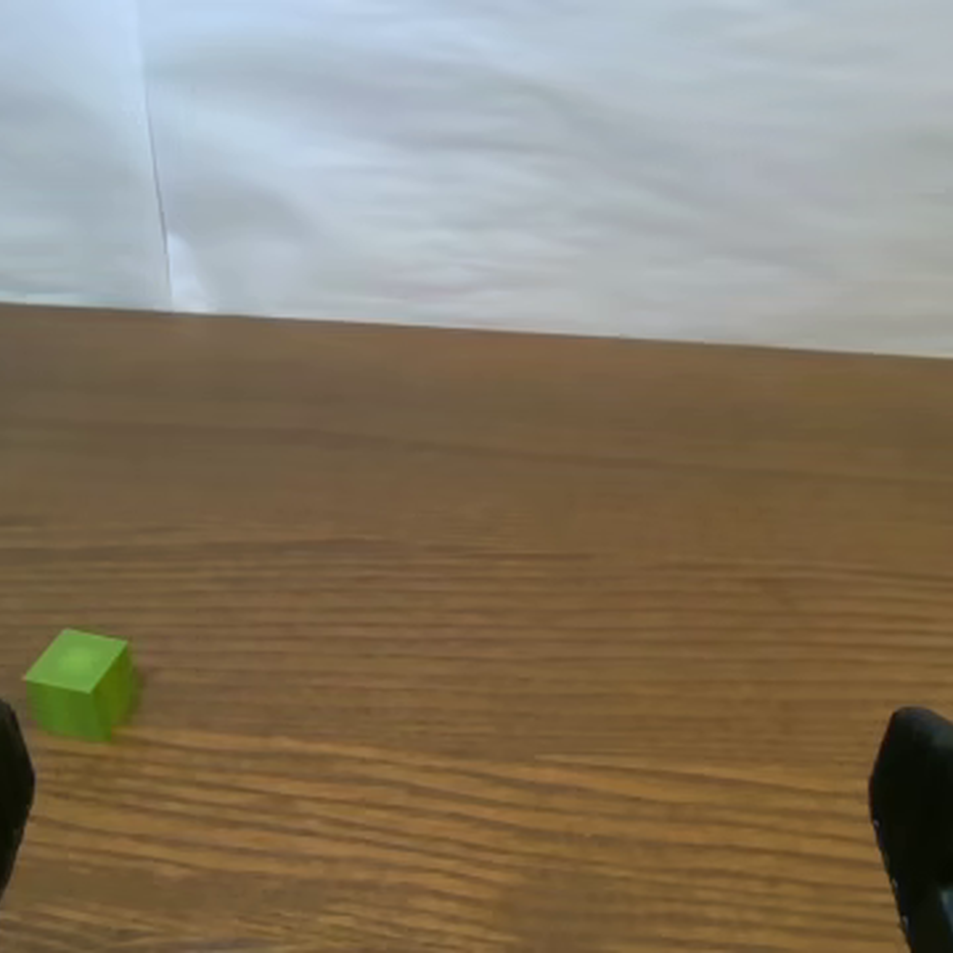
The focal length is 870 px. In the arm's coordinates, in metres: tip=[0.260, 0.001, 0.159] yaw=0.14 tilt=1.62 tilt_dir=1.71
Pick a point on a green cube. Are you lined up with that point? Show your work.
Green cube: at (83, 679)
Spot straight below the gripper: below the image
Gap right in the image ≈ -0.131 m
Gap up in the image ≈ 0.143 m
Image right, in the arm's axes = (cos(yaw), sin(yaw)) = (cos(0.14), sin(0.14)) = (0.990, 0.140)
Image up, in the arm's axes = (-sin(yaw), cos(yaw)) = (-0.140, 0.990)
Move = gap right · image right + gap up · image up = -0.131 · (0.990, 0.140) + 0.143 · (-0.140, 0.990) = (-0.150, 0.123) m
Goal = tip + move = (0.260, 0.001) + (-0.150, 0.123) = (0.110, 0.124) m
Distance to move = √((-0.150)² + 0.123²) = 0.194 m
Lined up (within 0.02 m)? 0.194 ≥ 0.02, so no
